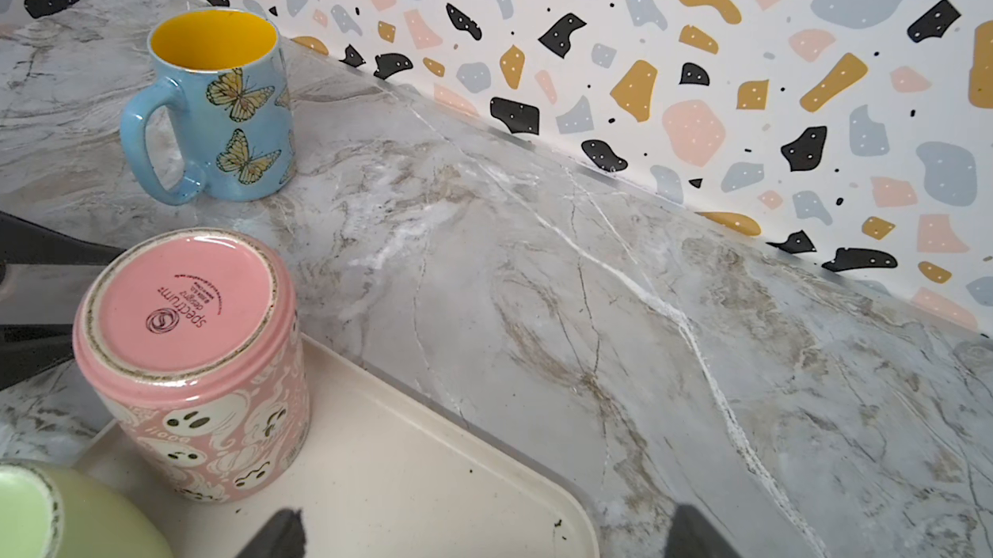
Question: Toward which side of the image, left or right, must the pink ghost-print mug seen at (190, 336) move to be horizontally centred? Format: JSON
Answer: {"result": "right"}

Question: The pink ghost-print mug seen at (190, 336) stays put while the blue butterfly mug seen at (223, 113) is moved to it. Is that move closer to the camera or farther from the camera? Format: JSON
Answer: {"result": "closer"}

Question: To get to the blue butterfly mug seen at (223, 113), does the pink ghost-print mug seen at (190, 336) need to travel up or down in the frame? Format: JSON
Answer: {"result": "up"}

